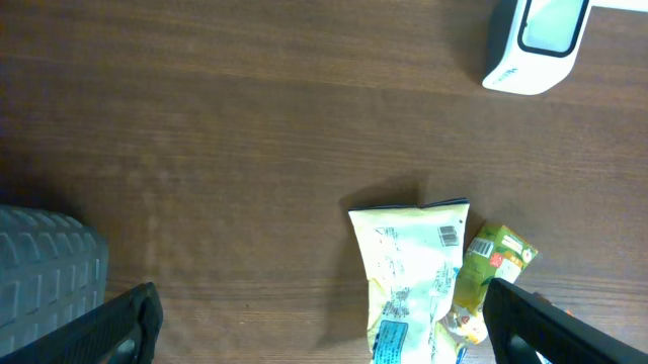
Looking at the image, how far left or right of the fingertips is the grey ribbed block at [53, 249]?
22.6 cm left.
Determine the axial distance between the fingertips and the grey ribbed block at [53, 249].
Something like 14.7 cm.
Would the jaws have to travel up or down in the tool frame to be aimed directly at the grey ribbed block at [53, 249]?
Move down.
